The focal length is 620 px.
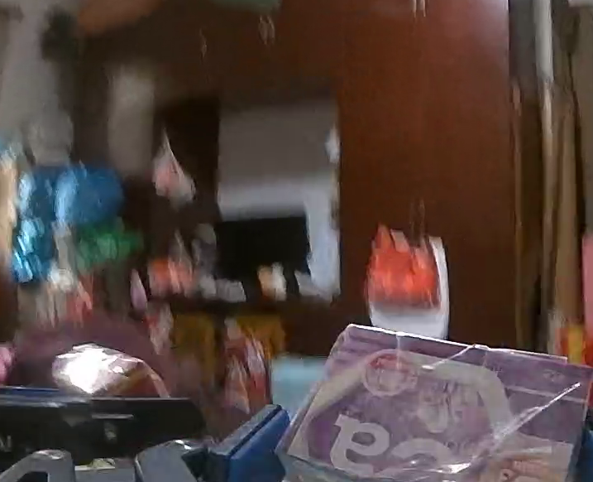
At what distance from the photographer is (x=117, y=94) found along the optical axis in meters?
3.510

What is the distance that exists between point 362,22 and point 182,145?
1.323m

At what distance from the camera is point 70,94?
3.815m

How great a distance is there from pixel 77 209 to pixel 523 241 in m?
2.238

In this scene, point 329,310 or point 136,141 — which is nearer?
point 329,310

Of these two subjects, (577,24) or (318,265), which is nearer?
(577,24)

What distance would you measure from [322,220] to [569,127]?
1323mm

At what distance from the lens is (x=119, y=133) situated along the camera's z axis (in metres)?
3.496

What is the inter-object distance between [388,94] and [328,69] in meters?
0.331

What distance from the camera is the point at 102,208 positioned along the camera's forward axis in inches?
127.99

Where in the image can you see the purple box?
(441,431)

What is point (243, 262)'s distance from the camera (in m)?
3.286

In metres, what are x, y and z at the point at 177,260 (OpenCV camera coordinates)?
(-0.662, 0.101, 3.379)

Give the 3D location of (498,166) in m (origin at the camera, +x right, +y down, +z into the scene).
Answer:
(0.781, -0.300, 2.320)

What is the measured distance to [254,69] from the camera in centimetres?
296.0

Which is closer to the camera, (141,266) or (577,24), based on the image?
(577,24)

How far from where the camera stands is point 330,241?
3114mm

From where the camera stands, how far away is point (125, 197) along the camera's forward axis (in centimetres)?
345.2
